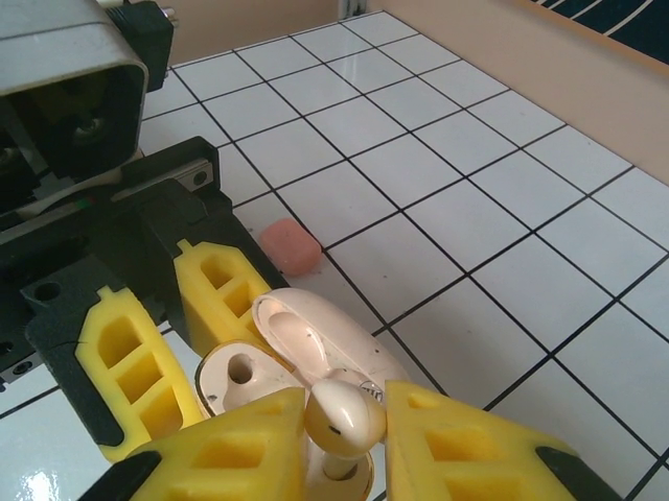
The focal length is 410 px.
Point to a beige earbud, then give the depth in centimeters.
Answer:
(343, 415), 8.3 centimeters

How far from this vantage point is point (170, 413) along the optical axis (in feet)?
0.361

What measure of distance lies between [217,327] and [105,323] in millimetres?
31

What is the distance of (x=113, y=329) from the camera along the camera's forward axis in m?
0.109

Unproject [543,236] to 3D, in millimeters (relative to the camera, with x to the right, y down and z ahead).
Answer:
(220, -19, 432)

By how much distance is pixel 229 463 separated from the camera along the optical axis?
2.85 inches

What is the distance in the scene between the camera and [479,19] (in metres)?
0.600

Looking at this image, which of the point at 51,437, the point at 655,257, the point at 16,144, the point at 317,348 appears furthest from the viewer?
the point at 655,257

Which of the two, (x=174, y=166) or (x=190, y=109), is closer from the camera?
(x=174, y=166)

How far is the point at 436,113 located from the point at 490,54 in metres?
0.152

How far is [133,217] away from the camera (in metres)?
0.131

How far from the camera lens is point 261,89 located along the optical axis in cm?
57.5

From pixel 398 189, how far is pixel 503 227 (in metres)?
0.119

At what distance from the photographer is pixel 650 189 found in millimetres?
483

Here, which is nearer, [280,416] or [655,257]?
[280,416]

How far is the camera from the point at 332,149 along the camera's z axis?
503 mm

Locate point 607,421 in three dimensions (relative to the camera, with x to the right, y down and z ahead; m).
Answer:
(0.213, 0.130, 0.318)

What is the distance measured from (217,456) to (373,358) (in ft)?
0.136
